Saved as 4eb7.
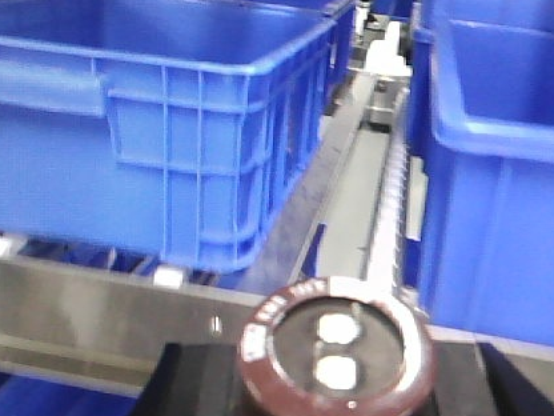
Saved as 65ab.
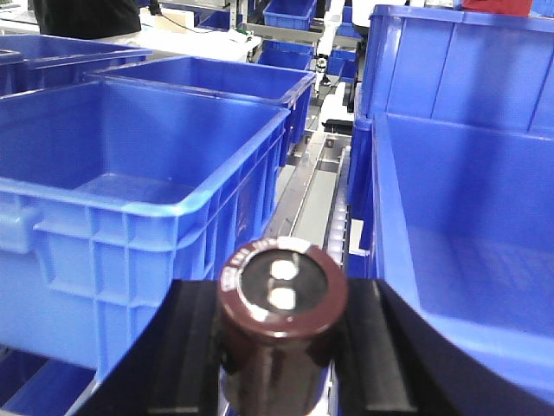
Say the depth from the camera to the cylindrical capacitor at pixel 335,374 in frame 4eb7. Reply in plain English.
Estimated at 99 mm.
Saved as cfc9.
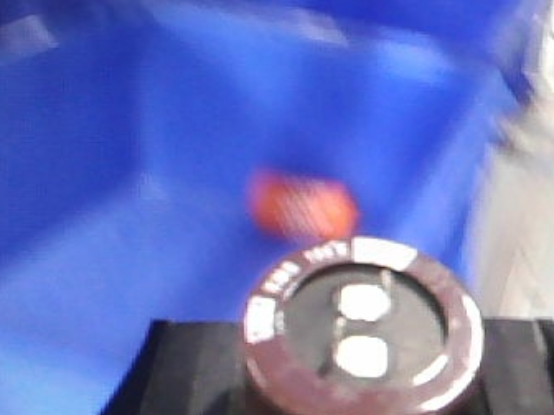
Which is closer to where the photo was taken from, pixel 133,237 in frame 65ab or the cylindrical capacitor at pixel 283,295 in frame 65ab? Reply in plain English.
the cylindrical capacitor at pixel 283,295 in frame 65ab
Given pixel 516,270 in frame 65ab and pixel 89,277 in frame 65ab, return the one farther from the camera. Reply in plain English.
Pixel 516,270 in frame 65ab is the more distant one.
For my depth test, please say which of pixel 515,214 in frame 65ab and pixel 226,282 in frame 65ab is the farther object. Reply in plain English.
Pixel 515,214 in frame 65ab, it's more distant.
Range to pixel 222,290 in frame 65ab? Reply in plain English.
Looks like 97 mm.
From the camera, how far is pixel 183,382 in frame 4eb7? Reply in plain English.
The camera is 104 mm from pixel 183,382 in frame 4eb7.
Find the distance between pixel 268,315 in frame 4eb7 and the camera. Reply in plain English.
Around 108 mm.
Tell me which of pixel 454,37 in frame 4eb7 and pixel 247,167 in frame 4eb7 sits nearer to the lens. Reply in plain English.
Pixel 247,167 in frame 4eb7 is nearer the lens.
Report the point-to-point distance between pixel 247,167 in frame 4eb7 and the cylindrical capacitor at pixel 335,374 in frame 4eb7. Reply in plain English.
They're about 409 mm apart.
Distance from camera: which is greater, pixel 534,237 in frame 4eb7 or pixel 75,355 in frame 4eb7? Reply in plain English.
pixel 75,355 in frame 4eb7
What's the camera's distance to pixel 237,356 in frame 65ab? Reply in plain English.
Looks like 96 mm.
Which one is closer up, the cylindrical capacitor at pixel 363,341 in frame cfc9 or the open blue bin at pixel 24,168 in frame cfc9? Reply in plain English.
It's the cylindrical capacitor.
